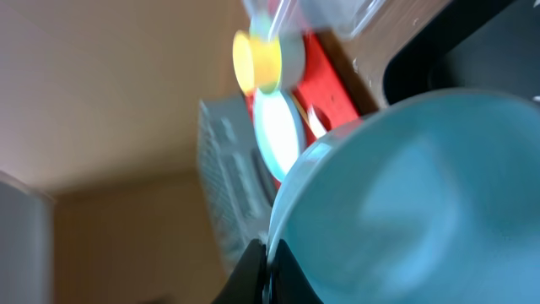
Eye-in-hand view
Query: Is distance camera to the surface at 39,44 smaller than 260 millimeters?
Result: no
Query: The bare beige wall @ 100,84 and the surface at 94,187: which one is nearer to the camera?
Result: the bare beige wall @ 100,84
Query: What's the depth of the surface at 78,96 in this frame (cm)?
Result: roughly 73.7 centimeters
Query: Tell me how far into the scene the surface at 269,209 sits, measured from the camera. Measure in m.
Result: roughly 0.599 meters
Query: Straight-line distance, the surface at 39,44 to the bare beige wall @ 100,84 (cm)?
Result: roughly 16.9 centimeters
